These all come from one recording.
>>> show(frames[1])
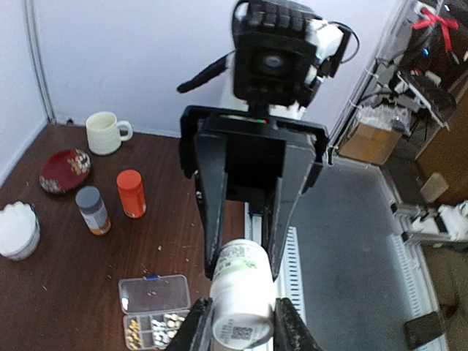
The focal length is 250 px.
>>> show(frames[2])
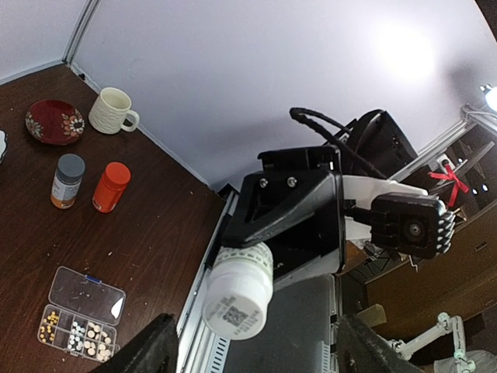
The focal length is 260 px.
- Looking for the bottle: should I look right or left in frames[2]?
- left
